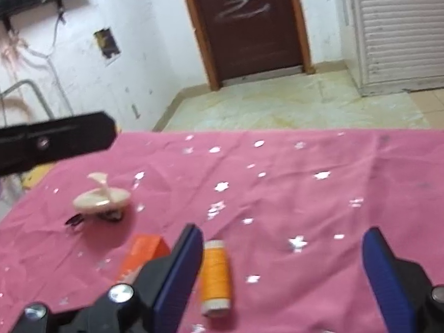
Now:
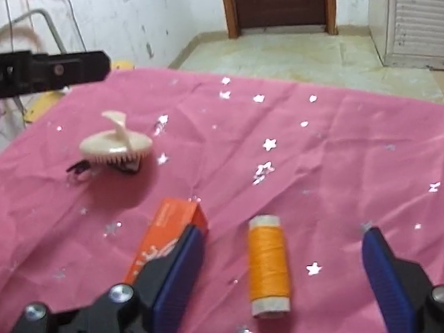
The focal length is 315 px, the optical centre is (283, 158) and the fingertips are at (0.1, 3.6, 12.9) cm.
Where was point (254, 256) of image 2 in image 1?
[204, 271]
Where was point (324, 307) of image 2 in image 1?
[261, 306]
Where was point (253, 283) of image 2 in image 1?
[203, 290]
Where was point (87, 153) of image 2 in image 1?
[80, 208]
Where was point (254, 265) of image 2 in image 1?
[204, 277]
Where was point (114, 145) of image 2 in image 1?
[100, 200]
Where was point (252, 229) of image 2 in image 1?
[202, 251]
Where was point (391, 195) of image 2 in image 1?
[318, 214]
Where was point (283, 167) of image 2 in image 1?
[232, 203]
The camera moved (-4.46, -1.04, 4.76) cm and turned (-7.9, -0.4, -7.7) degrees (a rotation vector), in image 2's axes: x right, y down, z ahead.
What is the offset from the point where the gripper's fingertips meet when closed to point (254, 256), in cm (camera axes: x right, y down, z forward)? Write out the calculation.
Match in image 1: (204, 271)
Lens distortion: too large to triangulate
Estimated depth: about 15.8 cm
Right of the camera: about -1.5 cm
Down from the camera: about 5.1 cm
From the fingertips = (right, down, depth) - fingertips = (-1.5, 5.1, 15.8) - (0.1, 3.6, 12.9) = (-1.6, 1.5, 2.9) cm
Is that point where the fingertips would close? no
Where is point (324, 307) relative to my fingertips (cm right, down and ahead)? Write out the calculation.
Match in image 1: (261, 306)
Lens distortion: too large to triangulate
Estimated depth: about 14.4 cm
Right of the camera: about 2.1 cm
Down from the camera: about 7.5 cm
From the fingertips = (right, down, depth) - fingertips = (2.1, 7.5, 14.4) - (0.1, 3.6, 12.9) = (2.0, 3.9, 1.5) cm
Is that point where the fingertips would close? no
